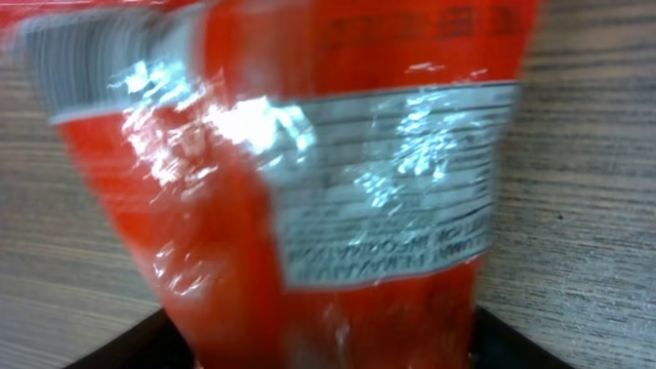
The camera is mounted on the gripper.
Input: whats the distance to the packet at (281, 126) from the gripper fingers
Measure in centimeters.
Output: 5.4
